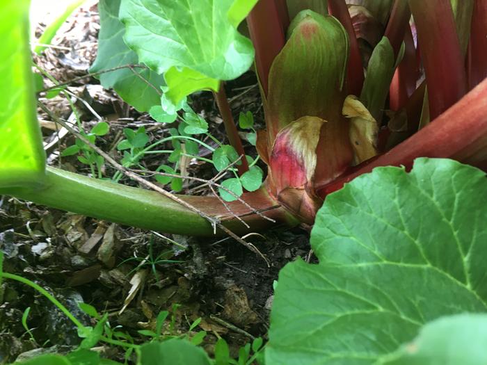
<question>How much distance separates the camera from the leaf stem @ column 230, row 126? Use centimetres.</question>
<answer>It's 54 centimetres away.</answer>
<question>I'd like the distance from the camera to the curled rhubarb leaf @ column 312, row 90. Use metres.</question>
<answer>It's 0.49 metres away.</answer>
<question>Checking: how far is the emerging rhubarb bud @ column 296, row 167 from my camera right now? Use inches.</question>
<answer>Around 20 inches.</answer>
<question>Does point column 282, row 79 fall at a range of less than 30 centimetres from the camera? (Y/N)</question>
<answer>N</answer>
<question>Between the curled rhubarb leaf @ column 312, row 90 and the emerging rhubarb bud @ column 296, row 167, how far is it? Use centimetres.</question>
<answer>Somewhere around 5 centimetres.</answer>
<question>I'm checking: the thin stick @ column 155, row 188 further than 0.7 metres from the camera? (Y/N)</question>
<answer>N</answer>
